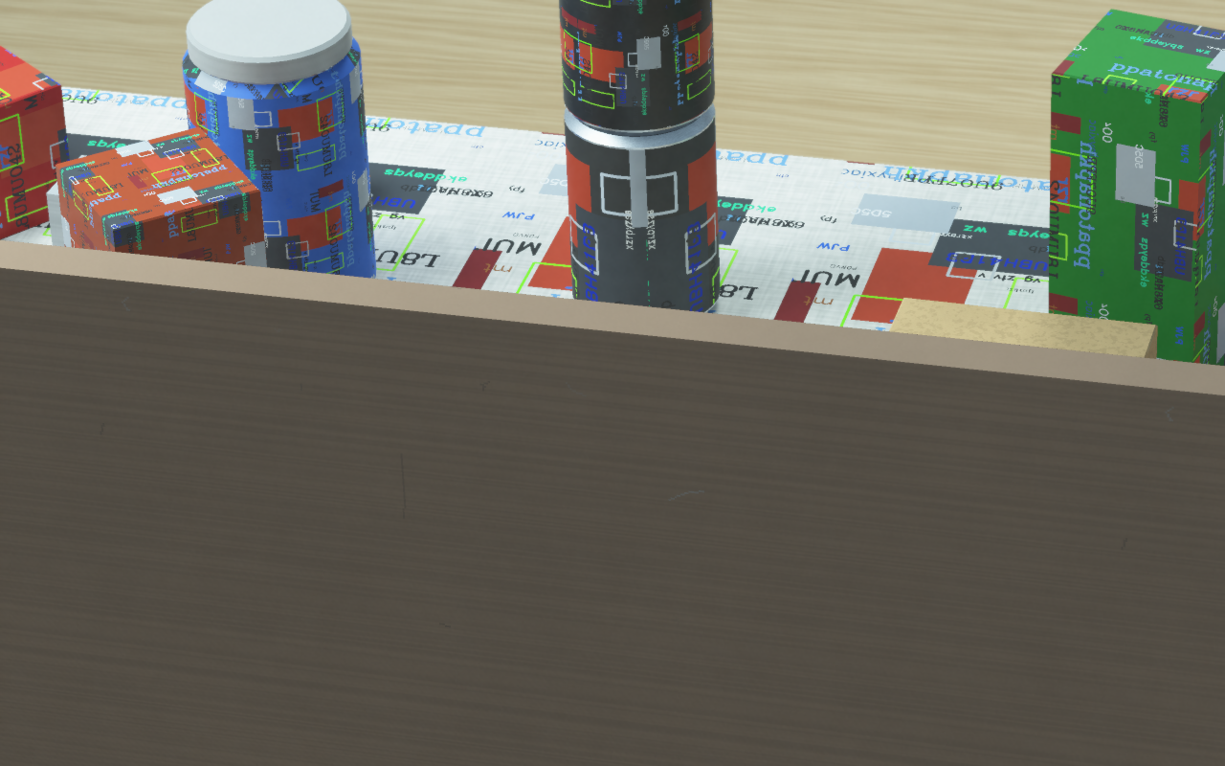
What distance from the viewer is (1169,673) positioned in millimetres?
1715

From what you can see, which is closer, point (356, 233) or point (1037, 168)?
point (356, 233)

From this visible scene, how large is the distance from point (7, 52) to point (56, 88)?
0.050 metres

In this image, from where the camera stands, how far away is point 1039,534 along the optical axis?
1699mm

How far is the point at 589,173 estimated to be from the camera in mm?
2275

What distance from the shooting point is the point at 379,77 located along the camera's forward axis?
4515 mm

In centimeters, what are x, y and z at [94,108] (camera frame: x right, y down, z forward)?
(-28.2, -14.9, 254.1)

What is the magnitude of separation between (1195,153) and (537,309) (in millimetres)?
511

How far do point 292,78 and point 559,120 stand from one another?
2168mm

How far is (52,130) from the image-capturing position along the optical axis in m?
2.412

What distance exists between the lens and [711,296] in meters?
2.321

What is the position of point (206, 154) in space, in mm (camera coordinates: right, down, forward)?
(-183, -103, 2099)

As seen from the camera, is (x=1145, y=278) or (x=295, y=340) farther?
(x=1145, y=278)

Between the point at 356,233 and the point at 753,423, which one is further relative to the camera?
the point at 356,233

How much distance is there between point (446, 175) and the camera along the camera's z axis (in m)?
2.461

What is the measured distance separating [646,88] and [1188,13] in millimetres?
2399

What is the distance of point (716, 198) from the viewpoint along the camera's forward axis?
2.305 meters
